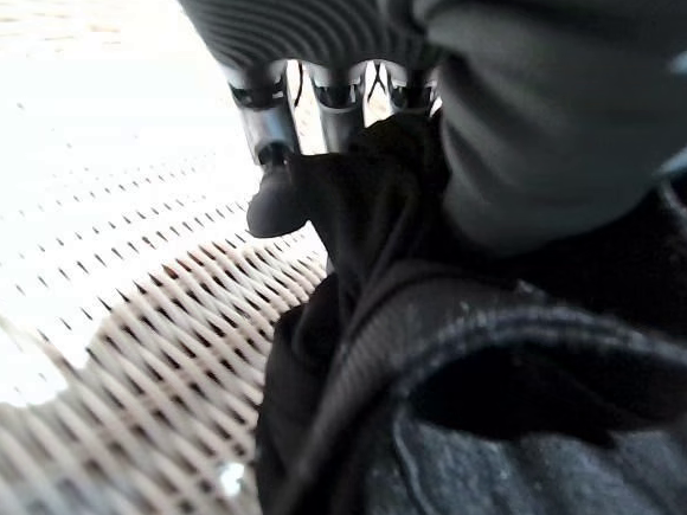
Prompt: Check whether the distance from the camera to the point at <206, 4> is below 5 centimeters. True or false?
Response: false

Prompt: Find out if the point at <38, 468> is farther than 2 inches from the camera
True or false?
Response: true

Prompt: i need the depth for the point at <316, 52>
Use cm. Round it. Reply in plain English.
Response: The point at <316, 52> has a depth from the camera of 8 centimeters.

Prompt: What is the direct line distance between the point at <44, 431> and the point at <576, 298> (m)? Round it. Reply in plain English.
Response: The straight-line distance between the point at <44, 431> and the point at <576, 298> is 0.15 meters.

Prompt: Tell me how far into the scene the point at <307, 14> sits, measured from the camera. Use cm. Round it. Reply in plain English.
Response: The depth of the point at <307, 14> is 7 centimeters.

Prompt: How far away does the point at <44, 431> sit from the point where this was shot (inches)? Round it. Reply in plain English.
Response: The z-distance from the camera to the point at <44, 431> is 5 inches.

